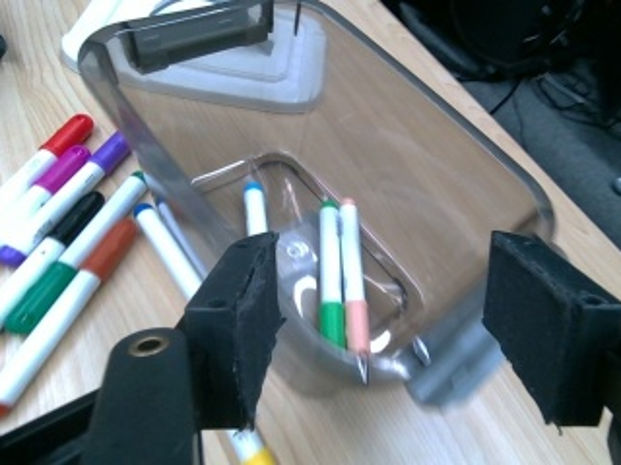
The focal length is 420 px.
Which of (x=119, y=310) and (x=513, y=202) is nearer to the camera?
(x=513, y=202)

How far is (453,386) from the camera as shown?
0.554ft

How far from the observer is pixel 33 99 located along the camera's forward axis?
14.58 inches

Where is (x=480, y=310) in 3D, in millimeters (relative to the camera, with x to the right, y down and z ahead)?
(71, 33, 172)

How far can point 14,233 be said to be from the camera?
288 mm

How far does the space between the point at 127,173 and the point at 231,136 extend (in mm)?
86

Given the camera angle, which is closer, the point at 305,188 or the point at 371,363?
the point at 371,363

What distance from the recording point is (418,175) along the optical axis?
0.303m

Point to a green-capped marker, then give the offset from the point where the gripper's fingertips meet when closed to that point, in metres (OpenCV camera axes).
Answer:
[330, 276], offset (-0.004, 0.024, 0.184)

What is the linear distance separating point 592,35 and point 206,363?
7.296 feet

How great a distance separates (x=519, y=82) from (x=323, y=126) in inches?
67.47

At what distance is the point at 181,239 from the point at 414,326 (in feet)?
0.580

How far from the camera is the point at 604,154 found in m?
1.560

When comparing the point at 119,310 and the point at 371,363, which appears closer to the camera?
the point at 371,363

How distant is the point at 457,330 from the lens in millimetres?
167

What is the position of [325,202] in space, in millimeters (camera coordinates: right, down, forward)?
(12, -24, 337)

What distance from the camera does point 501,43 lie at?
1.539 metres

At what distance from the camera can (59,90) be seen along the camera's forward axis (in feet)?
1.250
